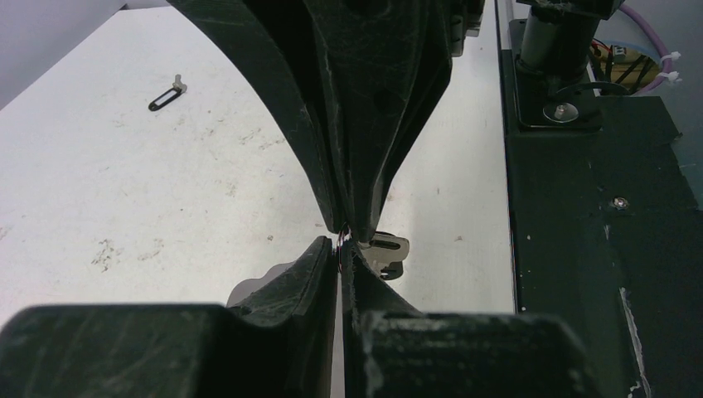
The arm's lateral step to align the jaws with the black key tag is 231 millimeters to the left.
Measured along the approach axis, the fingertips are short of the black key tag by 337 millimeters.
